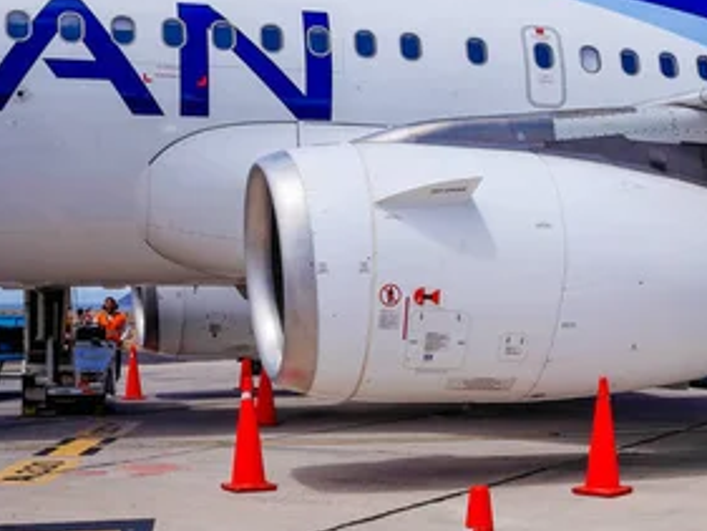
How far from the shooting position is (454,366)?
706 cm

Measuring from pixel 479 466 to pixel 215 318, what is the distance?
22.7ft

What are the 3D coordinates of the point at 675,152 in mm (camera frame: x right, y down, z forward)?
(2248, -793, 8284)

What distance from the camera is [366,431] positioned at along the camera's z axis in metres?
10.9

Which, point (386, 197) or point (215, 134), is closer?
point (386, 197)

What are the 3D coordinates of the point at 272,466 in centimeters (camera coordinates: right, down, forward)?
(-56, 141, 837)

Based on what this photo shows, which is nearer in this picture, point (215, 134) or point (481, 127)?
point (481, 127)

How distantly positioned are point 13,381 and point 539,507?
17.8 meters

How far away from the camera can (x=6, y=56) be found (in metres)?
9.28

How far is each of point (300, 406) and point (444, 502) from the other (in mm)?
7505

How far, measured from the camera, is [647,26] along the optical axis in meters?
10.6

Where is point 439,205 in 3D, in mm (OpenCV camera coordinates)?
(506, -354, 7075)

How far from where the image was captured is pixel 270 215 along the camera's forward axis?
802cm

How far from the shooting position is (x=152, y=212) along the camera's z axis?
31.5 feet

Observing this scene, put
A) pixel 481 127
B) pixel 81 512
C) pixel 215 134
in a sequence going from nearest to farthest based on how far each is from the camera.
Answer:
pixel 81 512 → pixel 481 127 → pixel 215 134

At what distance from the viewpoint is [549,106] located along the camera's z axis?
1017 cm

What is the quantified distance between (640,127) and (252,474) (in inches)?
139

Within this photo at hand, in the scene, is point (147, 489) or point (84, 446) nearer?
point (147, 489)

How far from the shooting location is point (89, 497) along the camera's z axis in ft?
23.3

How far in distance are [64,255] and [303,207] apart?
11.8ft

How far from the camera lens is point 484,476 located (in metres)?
7.70

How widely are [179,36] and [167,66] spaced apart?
0.27 metres

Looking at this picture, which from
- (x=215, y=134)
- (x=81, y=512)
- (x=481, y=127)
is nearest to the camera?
(x=81, y=512)
